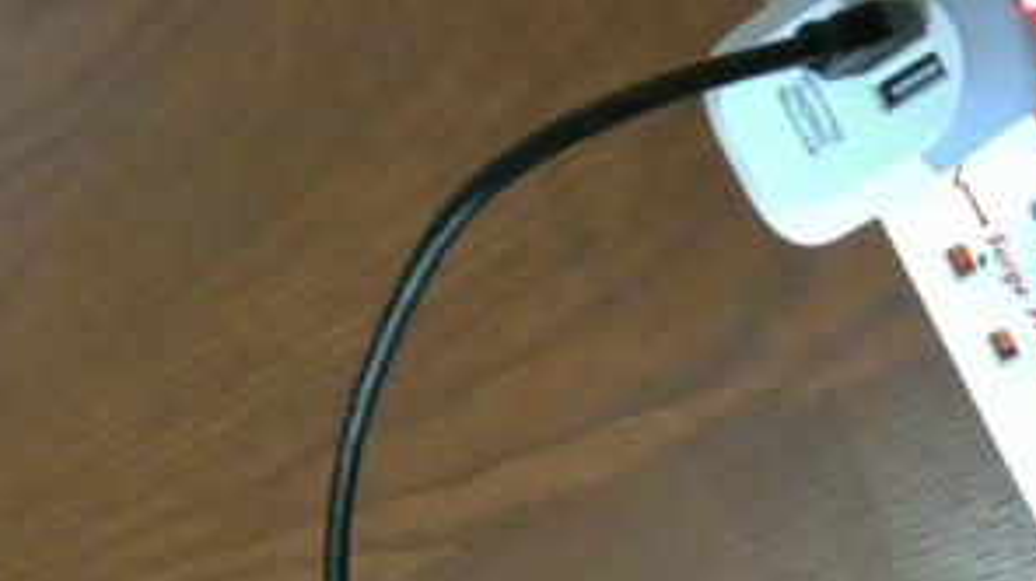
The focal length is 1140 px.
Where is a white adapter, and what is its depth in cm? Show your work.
Position in the image: (841, 141)
Edges: (733, 160), (1013, 2)
Size in the image = sqrt((1013 - 733)^2 + (160 - 2)^2) = 322 px
Actual size ≈ 6.4 cm
Depth = focal length * actual size / size in the image = 1140 * 6.4 / 322 = 22.7 cm
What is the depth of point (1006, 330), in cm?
26.8
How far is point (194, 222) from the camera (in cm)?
40.2
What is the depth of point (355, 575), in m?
0.427
